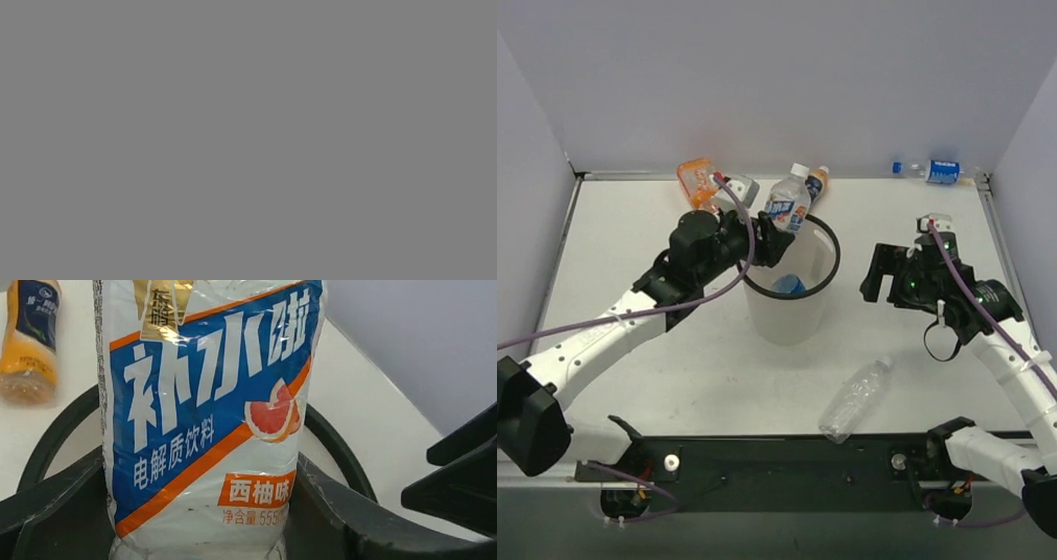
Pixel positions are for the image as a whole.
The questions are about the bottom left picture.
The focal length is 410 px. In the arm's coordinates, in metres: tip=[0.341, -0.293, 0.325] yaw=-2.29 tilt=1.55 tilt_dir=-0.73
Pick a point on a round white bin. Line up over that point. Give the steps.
Round white bin: pixel (59, 445)
Where the gripper would land: (201, 452)
Gap right in the image: about -0.055 m
Gap up in the image: about 0.030 m
Image right, in the arm's axes = (cos(yaw), sin(yaw)) = (cos(-2.29), sin(-2.29)) = (-0.659, -0.752)
Image up, in the arm's axes = (-sin(yaw), cos(yaw)) = (0.752, -0.659)
Move = gap right * image right + gap up * image up = -0.055 * (-0.659, -0.752) + 0.030 * (0.752, -0.659) = (0.059, 0.022) m
Goal = tip + move = (0.341, -0.293) + (0.059, 0.022) = (0.400, -0.271) m
Distance to move = sqrt(0.059^2 + 0.022^2) = 0.063 m
Lined up to begin with (within 0.02 m)? 0.063 >= 0.02, so no
